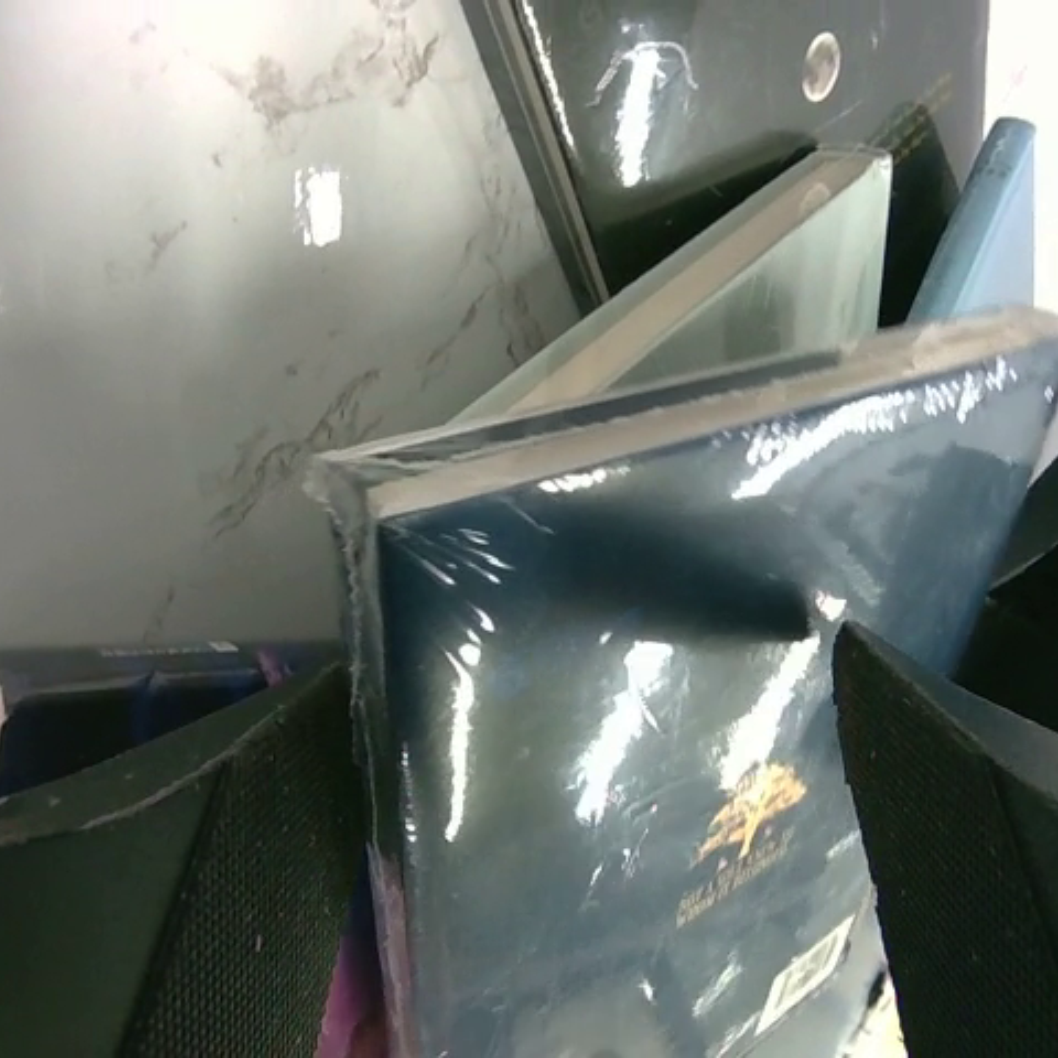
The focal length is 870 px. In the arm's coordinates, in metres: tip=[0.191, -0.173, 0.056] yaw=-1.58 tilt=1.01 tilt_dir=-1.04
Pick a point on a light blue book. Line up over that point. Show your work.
Light blue book: at (984, 263)
Where the gripper would land: (606, 640)
Gap right in the image ≈ 0.155 m
Gap up in the image ≈ 0.046 m
Image right, in the arm's axes = (cos(yaw), sin(yaw)) = (cos(-1.58), sin(-1.58)) = (-0.009, -1.000)
Image up, in the arm's axes = (-sin(yaw), cos(yaw)) = (1.000, -0.009)
Move = gap right * image right + gap up * image up = 0.155 * (-0.009, -1.000) + 0.046 * (1.000, -0.009) = (0.045, -0.155) m
New position = tip + move = (0.191, -0.173) + (0.045, -0.155) = (0.236, -0.328) m
Distance to move = sqrt(0.045^2 + (-0.155)^2) = 0.161 m
Already lined up (within 0.02 m)? 0.161 >= 0.02, so no
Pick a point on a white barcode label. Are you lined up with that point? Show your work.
White barcode label: at (812, 968)
Where the gripper would land: (606, 640)
Gap right in the image ≈ 0.057 m
Gap up in the image ≈ -0.123 m
Image right, in the arm's axes = (cos(yaw), sin(yaw)) = (cos(-1.58), sin(-1.58)) = (-0.009, -1.000)
Image up, in the arm's axes = (-sin(yaw), cos(yaw)) = (1.000, -0.009)
Move = gap right * image right + gap up * image up = 0.057 * (-0.009, -1.000) + (-0.123) * (1.000, -0.009) = (-0.124, -0.056) m
New position = tip + move = (0.191, -0.173) + (-0.124, -0.056) = (0.067, -0.229) m
Distance to move = sqrt((-0.124)^2 + (-0.056)^2) = 0.136 m
Lined up (within 0.02 m)? 0.136 >= 0.02, so no
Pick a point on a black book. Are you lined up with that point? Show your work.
Black book: at (655, 111)
Where the gripper would land: (606, 640)
Gap right in the image ≈ 0.052 m
Gap up in the image ≈ 0.083 m
Image right, in the arm's axes = (cos(yaw), sin(yaw)) = (cos(-1.58), sin(-1.58)) = (-0.009, -1.000)
Image up, in the arm's axes = (-sin(yaw), cos(yaw)) = (1.000, -0.009)
Move = gap right * image right + gap up * image up = 0.052 * (-0.009, -1.000) + 0.083 * (1.000, -0.009) = (0.083, -0.053) m
New position = tip + move = (0.191, -0.173) + (0.083, -0.053) = (0.274, -0.226) m
Distance to move = sqrt(0.083^2 + (-0.053)^2) = 0.098 m
Lined up (within 0.02 m)? 0.098 >= 0.02, so no
